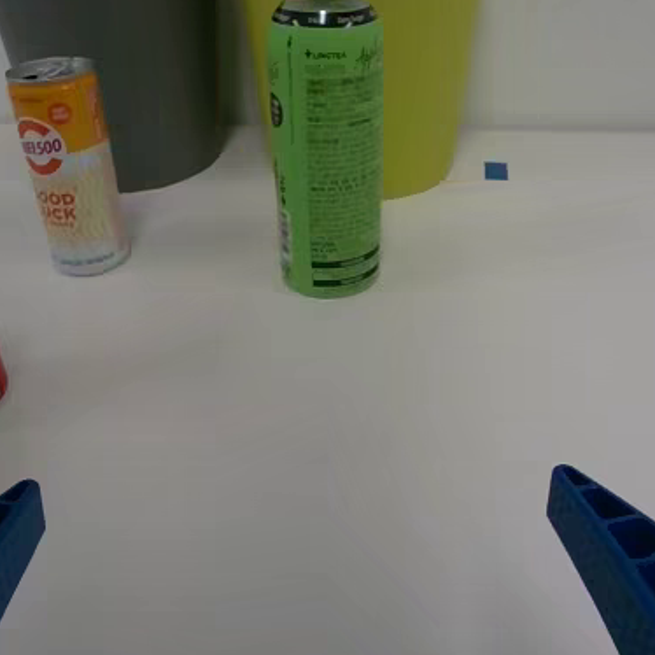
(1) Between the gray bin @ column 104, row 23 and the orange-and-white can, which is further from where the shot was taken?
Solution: the gray bin
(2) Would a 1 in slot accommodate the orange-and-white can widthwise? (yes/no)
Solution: no
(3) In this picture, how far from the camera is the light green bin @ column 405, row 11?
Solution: 18.1 in
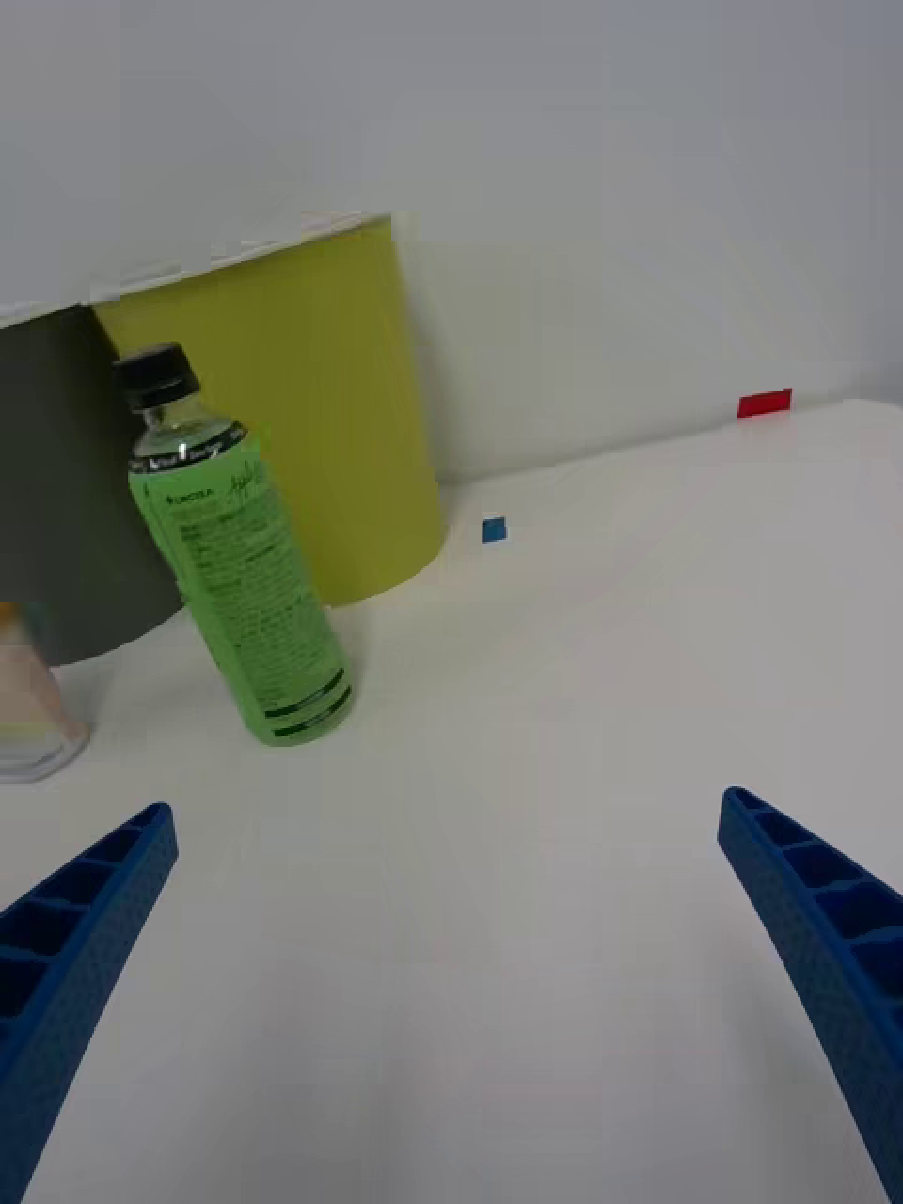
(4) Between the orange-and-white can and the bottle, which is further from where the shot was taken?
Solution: the orange-and-white can
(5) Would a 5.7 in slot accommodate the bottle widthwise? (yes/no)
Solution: yes
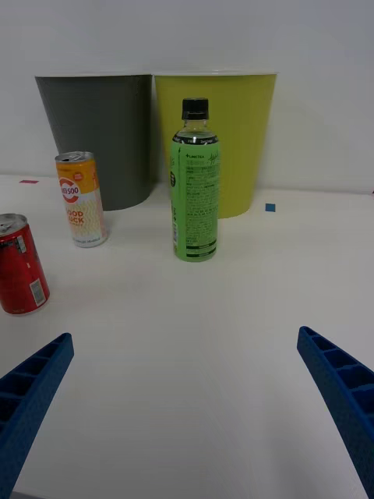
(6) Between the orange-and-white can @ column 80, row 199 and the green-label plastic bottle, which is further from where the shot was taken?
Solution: the orange-and-white can
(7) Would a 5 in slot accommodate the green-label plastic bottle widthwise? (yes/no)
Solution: yes
